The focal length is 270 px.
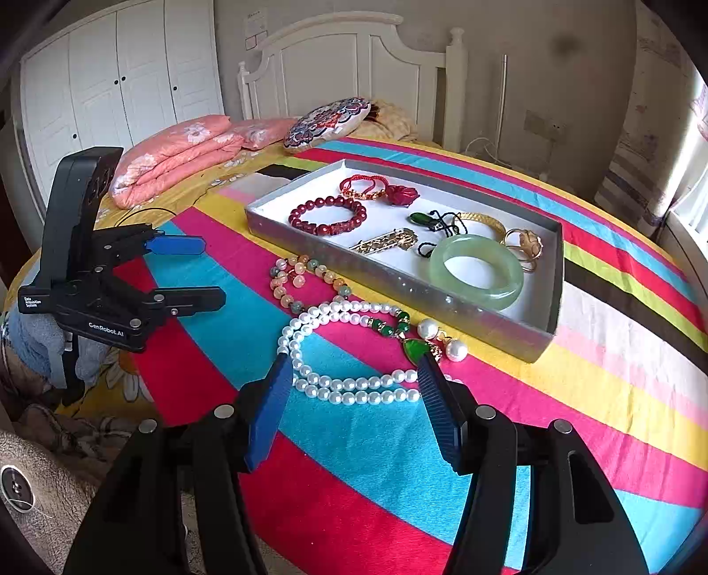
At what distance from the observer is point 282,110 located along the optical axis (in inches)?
54.82

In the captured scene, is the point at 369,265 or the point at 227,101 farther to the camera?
the point at 227,101

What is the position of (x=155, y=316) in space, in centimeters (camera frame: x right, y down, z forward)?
(-12.1, 1.4, 13.1)

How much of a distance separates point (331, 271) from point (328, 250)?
0.018 meters

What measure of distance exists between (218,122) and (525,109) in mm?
1357

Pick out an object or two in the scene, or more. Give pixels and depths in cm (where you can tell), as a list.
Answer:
- wardrobe [120, 89]
- jade bangle [476, 270]
- pearl necklace [350, 389]
- gold brooch [385, 241]: 24.0 cm

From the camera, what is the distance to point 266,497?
0.350 feet

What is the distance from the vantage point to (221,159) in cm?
107.3

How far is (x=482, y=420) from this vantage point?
0.070m

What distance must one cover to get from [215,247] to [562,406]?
342 millimetres

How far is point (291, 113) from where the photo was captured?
53.90 inches

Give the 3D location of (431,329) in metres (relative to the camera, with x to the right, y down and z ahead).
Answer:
(0.048, 0.024, 0.168)

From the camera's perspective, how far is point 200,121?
97.7 centimetres

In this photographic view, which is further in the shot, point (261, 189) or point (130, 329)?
point (261, 189)

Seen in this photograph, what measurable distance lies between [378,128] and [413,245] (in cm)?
91.1

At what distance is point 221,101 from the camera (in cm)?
167.1

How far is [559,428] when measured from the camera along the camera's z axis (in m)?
0.059

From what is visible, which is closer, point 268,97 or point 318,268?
point 318,268
